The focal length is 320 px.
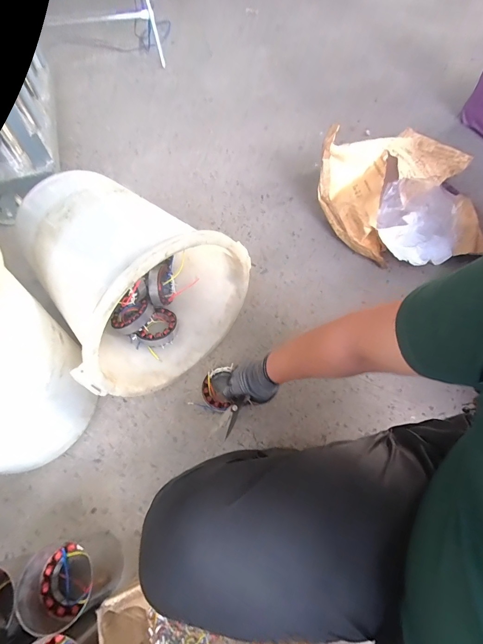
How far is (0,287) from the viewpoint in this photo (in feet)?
1.44

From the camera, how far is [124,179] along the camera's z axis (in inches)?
50.54

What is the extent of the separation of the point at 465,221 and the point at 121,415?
116.3cm

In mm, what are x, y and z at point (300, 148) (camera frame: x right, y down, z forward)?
(261, -769, 1396)

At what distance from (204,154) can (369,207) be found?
749mm

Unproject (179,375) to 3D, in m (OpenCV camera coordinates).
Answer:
(-0.160, 0.139, 0.812)

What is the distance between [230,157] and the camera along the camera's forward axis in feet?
4.30

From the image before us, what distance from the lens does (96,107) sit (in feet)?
4.91

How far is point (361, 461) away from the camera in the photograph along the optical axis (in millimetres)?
388

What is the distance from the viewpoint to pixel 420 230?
1.03m

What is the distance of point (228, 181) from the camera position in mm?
1230

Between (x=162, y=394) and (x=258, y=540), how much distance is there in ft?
1.77

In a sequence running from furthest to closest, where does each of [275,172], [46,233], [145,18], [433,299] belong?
[145,18]
[275,172]
[46,233]
[433,299]

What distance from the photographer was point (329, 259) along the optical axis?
1.04 metres

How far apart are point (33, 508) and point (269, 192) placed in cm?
120.3

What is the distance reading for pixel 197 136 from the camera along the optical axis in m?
1.37

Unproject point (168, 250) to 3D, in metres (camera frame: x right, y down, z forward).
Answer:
(-0.126, -0.124, 0.547)

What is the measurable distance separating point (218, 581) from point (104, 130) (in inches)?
65.13

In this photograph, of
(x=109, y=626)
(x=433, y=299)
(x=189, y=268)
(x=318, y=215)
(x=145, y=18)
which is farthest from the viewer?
(x=145, y=18)

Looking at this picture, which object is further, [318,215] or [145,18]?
[145,18]

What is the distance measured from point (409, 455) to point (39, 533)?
2.518 ft

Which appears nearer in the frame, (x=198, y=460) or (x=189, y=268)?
(x=198, y=460)

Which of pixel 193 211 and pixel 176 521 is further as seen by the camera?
pixel 193 211
